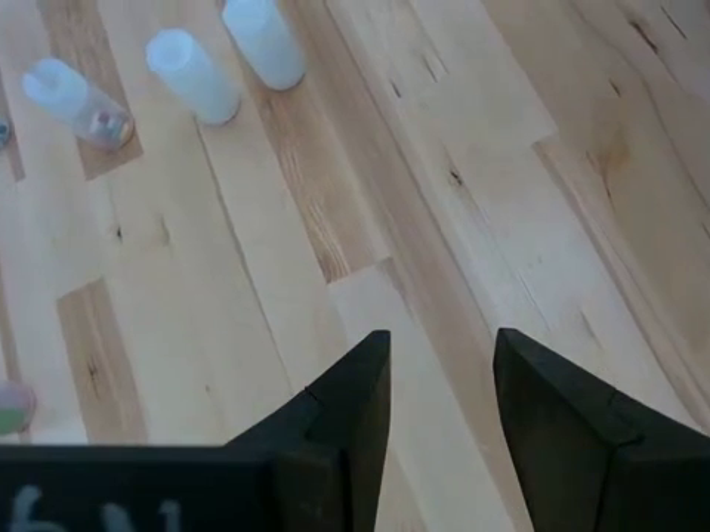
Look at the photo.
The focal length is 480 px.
To centre the translucent bottle located at <59, 89> in the photo, should the translucent bottle located at <59, 89> be slid left or right, as seen from the camera?
right
To turn away from the translucent bottle located at <59, 89>, should the wrist camera pan left or right?
right
